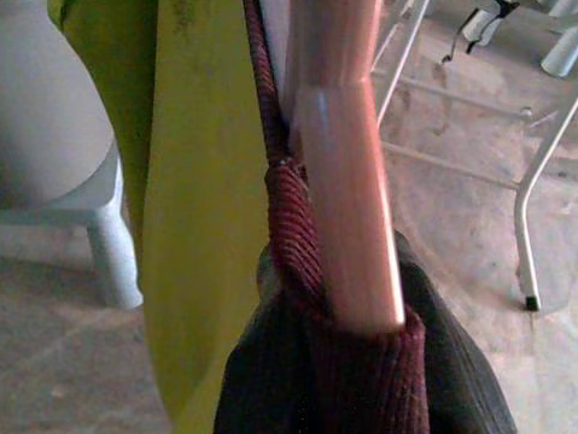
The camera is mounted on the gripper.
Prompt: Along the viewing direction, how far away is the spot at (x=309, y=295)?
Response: 6.1 cm

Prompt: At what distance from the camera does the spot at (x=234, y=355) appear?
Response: 6.5 cm

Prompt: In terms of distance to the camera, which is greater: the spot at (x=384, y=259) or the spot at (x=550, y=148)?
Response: the spot at (x=550, y=148)

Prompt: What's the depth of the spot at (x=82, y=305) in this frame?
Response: 86.3 cm

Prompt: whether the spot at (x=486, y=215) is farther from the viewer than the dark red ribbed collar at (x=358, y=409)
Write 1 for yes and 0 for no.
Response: 1

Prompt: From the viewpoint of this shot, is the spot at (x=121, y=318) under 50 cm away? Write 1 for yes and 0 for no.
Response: 0

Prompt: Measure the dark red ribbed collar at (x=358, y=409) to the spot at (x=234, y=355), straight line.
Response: 1.8 cm

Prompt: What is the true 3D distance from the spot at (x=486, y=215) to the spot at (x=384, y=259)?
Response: 112.0 cm

